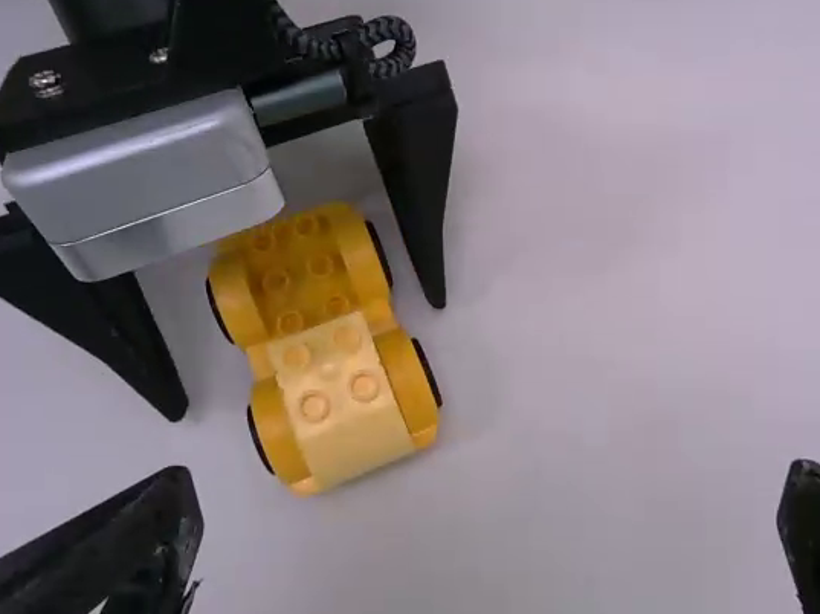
In the gripper's forward direction, the gap from the tips to the black wheel located at column 429, row 374 measures 108 millimeters.
Seen from the wrist camera, the paler yellow block is offset from the fingertips by 45 millimeters left.
Projected onto the approach axis, the distance from the fingertips to the paler yellow block comes to 80 millimeters.
